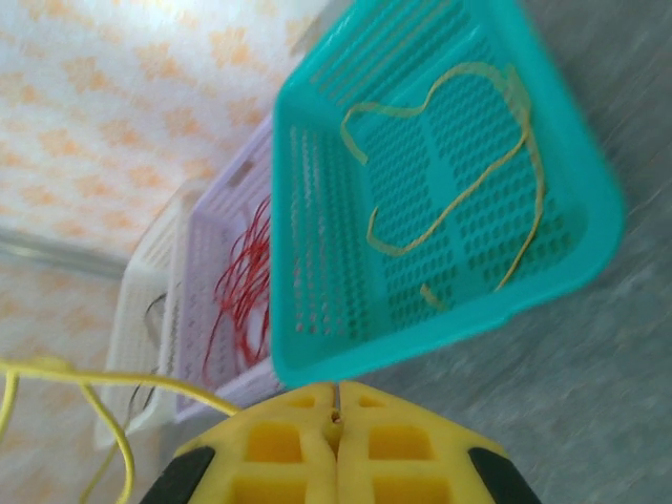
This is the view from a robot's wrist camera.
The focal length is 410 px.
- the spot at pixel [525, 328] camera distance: 29.1 cm
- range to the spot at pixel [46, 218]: 73.6 cm
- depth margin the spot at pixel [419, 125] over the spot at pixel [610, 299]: 17.7 cm
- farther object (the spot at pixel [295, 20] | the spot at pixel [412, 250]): The spot at pixel [295, 20]
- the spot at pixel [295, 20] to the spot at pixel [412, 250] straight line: 30.8 cm
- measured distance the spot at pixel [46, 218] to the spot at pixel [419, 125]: 69.0 cm
